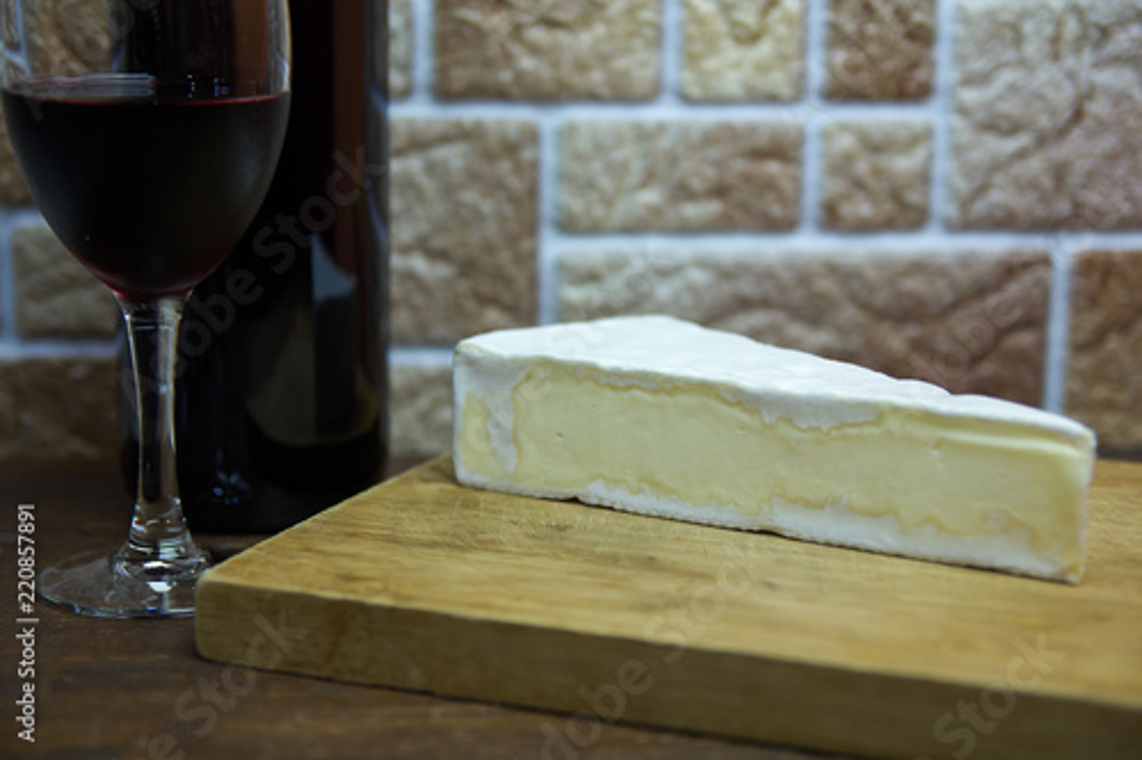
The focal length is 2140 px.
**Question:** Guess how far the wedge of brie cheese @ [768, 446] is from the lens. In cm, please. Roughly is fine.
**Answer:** 56

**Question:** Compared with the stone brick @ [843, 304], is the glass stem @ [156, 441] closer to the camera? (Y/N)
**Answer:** Y.

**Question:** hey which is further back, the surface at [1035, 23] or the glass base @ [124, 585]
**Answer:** surface at [1035, 23]

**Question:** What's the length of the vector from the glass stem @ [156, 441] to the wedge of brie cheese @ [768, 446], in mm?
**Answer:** 158

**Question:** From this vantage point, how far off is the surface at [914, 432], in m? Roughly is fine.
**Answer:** 0.54

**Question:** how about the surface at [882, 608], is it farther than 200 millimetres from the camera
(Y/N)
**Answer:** Y.

